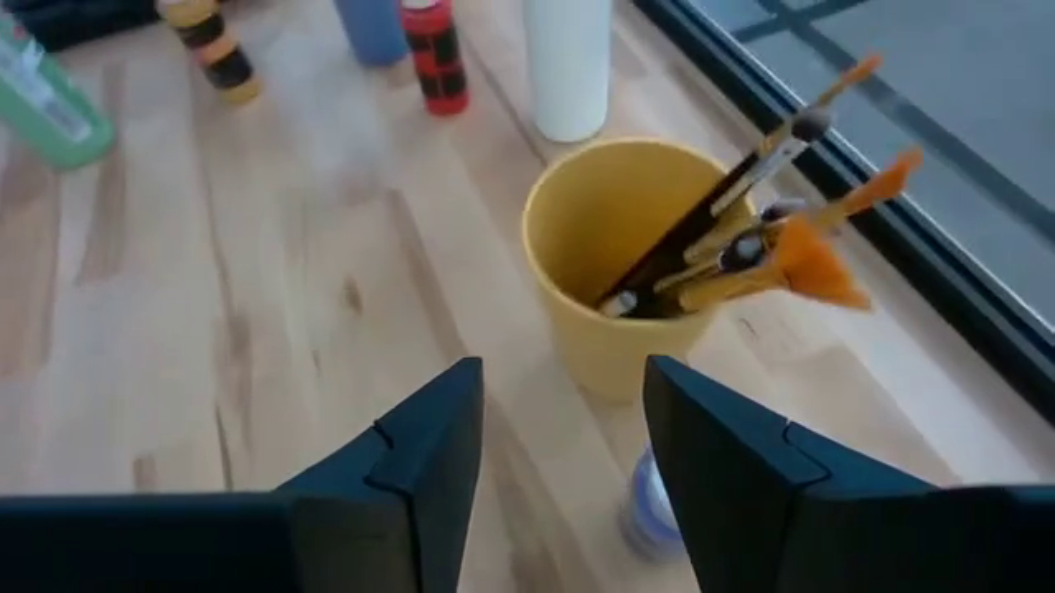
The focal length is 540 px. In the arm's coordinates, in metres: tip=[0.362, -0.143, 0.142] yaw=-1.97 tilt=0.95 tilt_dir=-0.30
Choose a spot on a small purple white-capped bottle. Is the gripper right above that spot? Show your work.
Small purple white-capped bottle: pixel (648, 504)
Spot straight below the gripper: (592, 525)
Offset right in the image ≈ 0.019 m
Offset up in the image ≈ -0.008 m (measured in the arm's xy plane; from this camera angle, the point appears above the landing spot)
Image right, in the arm's axes = (cos(yaw), sin(yaw)) = (cos(-1.97), sin(-1.97)) = (-0.389, -0.921)
Image up, in the arm's axes = (-sin(yaw), cos(yaw)) = (0.921, -0.389)
Move = offset right · image right + offset up · image up = 0.019 · (-0.389, -0.921) + (-0.008) · (0.921, -0.389) = (-0.015, -0.014) m
New position = tip + move = (0.362, -0.143) + (-0.015, -0.014) = (0.347, -0.157) m
Length of the move = √((-0.015)² + (-0.014)²) = 0.021 m
Lined up (within 0.02 m)? 0.021 ≥ 0.02, so no
